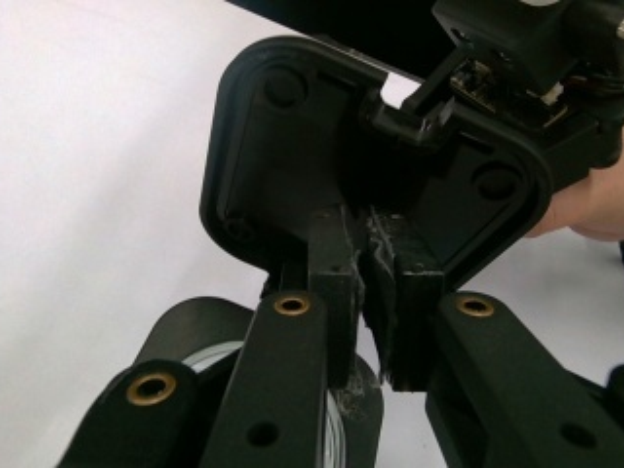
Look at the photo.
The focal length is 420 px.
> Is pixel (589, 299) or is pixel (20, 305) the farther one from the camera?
Pixel (589, 299).
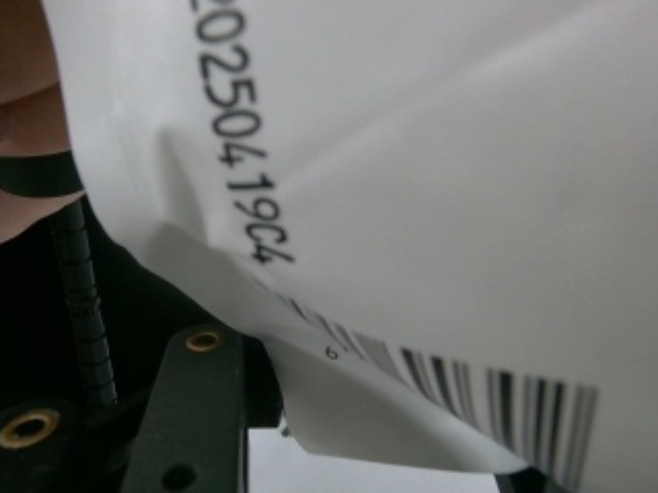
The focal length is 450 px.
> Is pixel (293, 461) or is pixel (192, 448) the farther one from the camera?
Pixel (293, 461).
